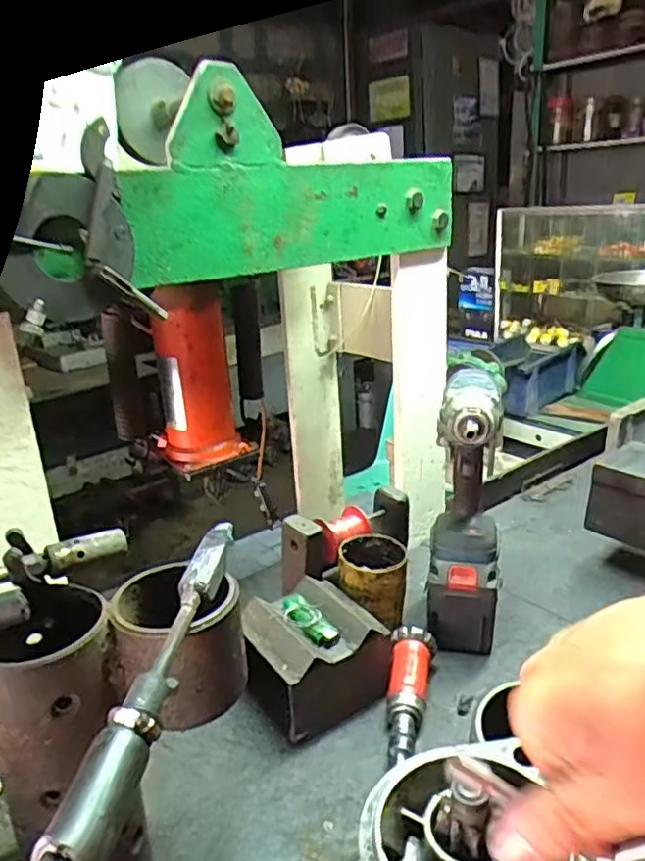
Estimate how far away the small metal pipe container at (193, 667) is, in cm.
45.6
